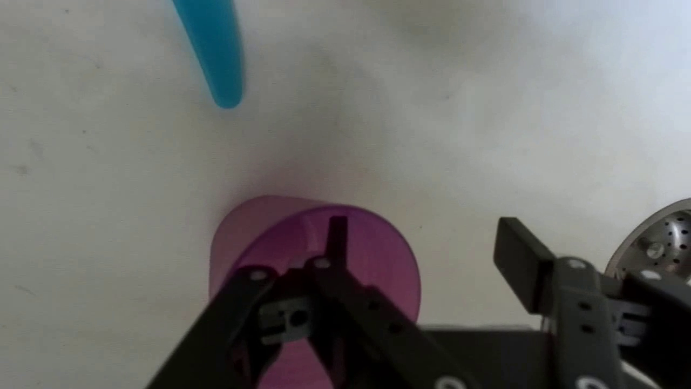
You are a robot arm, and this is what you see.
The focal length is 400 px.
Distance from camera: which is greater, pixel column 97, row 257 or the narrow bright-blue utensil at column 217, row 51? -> Pixel column 97, row 257
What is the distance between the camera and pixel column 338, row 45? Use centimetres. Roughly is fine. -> 17 centimetres
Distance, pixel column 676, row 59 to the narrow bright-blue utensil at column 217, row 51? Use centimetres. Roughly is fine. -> 24 centimetres
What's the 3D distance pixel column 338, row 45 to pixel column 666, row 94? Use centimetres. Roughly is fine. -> 20 centimetres
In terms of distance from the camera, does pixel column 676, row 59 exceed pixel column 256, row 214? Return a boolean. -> True
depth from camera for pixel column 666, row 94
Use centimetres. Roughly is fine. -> 23 centimetres
